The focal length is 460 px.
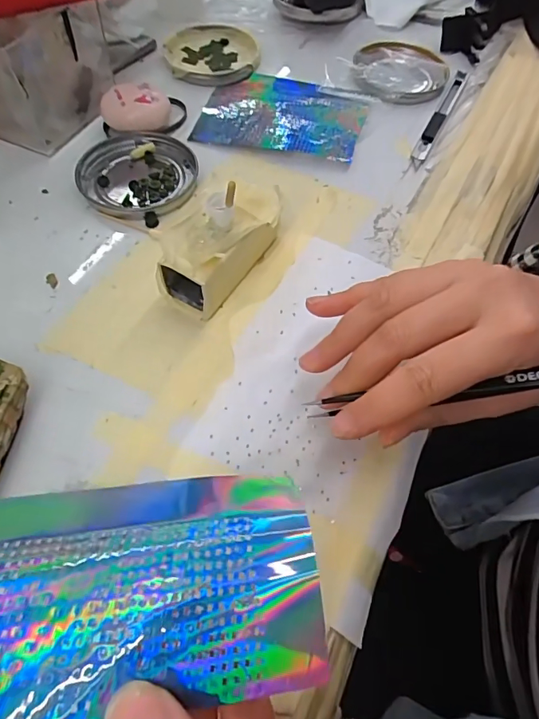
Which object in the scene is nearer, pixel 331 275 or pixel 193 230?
pixel 193 230

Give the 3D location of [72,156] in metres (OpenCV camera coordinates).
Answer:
(-0.143, -0.147, 0.334)

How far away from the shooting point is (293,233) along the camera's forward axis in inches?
11.69

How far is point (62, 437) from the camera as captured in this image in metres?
0.225

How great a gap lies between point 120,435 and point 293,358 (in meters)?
0.096

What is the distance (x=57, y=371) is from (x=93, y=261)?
77mm

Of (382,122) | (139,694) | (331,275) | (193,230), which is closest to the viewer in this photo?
(139,694)

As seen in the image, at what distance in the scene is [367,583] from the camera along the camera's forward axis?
202 millimetres

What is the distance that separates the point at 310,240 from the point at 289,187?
0.052m

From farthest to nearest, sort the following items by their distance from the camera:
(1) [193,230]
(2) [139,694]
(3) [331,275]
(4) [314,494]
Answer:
(3) [331,275], (1) [193,230], (4) [314,494], (2) [139,694]

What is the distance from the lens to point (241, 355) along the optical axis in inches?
9.85

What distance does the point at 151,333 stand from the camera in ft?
0.837

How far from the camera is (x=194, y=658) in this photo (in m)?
0.118

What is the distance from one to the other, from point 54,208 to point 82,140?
0.069 metres

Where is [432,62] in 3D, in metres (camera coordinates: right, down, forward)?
(0.138, -0.252, 0.392)

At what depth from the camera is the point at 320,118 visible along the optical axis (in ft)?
1.153

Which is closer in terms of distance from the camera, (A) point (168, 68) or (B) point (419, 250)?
(B) point (419, 250)

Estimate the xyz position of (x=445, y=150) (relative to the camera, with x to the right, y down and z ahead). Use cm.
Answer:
(13.0, -15.4, 34.1)

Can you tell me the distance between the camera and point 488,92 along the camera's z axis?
382 millimetres

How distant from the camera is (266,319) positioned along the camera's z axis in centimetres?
26.3

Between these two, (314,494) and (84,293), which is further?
(84,293)

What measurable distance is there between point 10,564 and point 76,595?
0.071ft

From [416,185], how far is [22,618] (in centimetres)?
32.5
